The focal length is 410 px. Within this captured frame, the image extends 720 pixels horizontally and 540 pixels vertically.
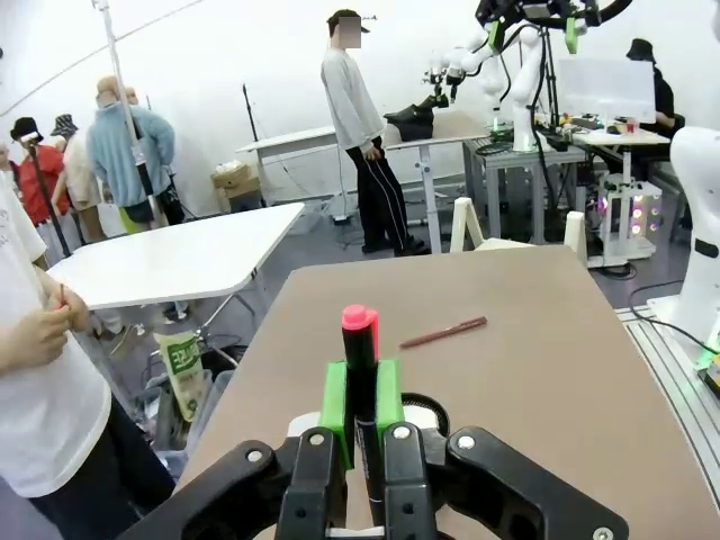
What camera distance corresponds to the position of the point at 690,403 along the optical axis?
50.8 centimetres

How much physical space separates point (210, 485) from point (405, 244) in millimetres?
2737

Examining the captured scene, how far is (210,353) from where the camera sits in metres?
2.138

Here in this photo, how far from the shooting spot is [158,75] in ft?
12.396

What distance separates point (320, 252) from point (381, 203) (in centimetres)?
89.8

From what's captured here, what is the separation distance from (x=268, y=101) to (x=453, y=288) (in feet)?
12.622

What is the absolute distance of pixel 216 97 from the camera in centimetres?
388.6

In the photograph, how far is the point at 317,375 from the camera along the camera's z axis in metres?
0.574

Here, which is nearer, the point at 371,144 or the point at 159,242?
the point at 159,242

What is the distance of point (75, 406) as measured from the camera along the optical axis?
0.587m

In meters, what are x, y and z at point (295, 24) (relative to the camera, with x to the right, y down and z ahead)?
(-0.675, -2.551, 3.503)

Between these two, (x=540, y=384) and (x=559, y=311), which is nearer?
(x=540, y=384)

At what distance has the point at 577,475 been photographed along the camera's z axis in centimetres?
34.9

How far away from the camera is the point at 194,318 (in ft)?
8.483

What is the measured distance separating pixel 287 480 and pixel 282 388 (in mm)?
484

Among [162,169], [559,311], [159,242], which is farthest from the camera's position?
[162,169]

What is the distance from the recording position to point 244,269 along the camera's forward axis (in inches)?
37.41

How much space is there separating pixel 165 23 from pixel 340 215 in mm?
2967

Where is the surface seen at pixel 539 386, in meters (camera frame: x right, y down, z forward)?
(0.225, 0.137, 0.474)

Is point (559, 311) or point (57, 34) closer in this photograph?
point (559, 311)

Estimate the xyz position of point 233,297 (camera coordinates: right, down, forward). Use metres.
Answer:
(-0.925, 0.133, 2.825)

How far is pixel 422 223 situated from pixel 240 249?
245.1cm

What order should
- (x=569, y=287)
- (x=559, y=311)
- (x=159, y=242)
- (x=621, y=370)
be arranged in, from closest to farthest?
1. (x=621, y=370)
2. (x=559, y=311)
3. (x=569, y=287)
4. (x=159, y=242)
